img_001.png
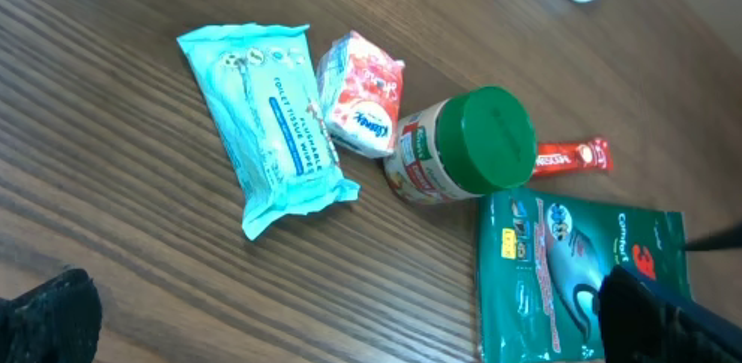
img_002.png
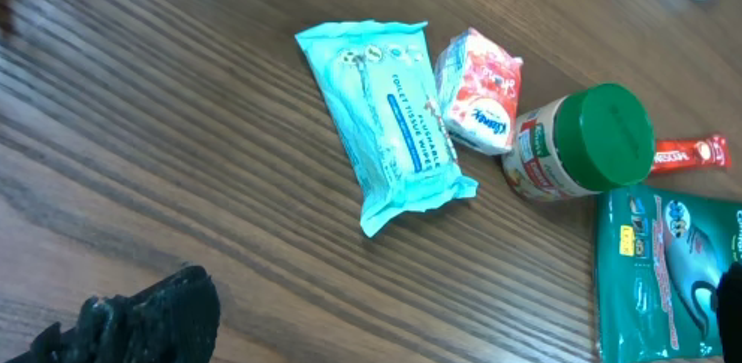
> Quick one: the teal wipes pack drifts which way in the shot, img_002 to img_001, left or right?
left
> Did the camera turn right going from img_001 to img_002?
no
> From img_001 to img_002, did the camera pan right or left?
left
